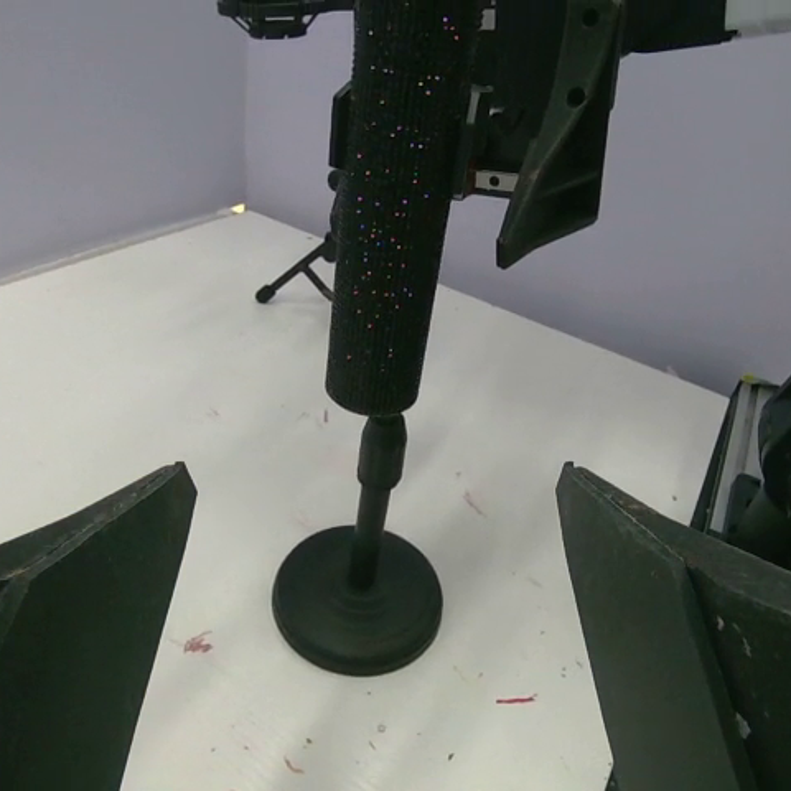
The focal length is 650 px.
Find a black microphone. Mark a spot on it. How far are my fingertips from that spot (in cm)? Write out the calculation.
Where the fingertips would meet: pixel (373, 484), depth: about 14.9 cm
Black microphone: pixel (414, 45), depth: about 19.5 cm
Ahead = object depth - fingertip depth = 19.5 - 14.9 = 4.6 cm
Right of the fingertips: about 1.0 cm
Down from the fingertips: about -12.8 cm
Straight-line distance = sqrt(ahead^2 + right^2 + down^2) = sqrt(4.6^2 + 1.0^2 + (-12.8)^2) = 13.6 cm
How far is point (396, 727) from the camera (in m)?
0.356
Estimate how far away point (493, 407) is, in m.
0.627
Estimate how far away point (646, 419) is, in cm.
65.3
